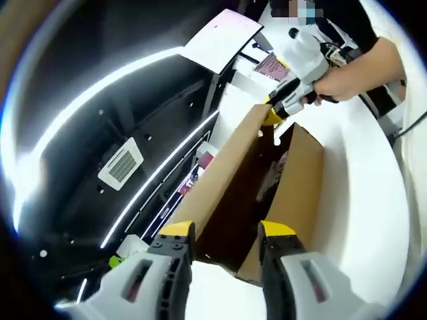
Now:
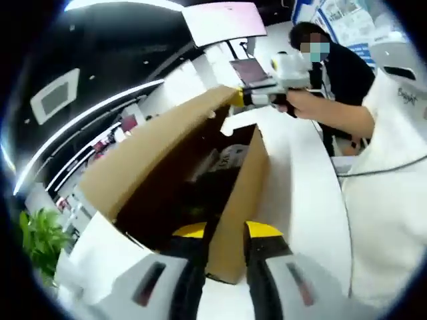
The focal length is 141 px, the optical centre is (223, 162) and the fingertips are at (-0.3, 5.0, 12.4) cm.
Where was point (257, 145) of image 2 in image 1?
[303, 142]
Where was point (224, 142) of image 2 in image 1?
[278, 152]
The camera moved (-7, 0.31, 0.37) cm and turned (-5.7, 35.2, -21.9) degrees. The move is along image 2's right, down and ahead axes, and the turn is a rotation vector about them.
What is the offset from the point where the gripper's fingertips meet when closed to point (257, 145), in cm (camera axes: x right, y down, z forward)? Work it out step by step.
Match in image 1: (303, 142)
Lens distortion: too large to triangulate
Depth: about 26.7 cm
Right of the camera: about 6.6 cm
Down from the camera: about -3.2 cm
Offset = (right, down, depth) - fingertips = (6.6, -3.2, 26.7) - (-0.3, 5.0, 12.4) = (6.9, -8.2, 14.3) cm
Between the fingers? no
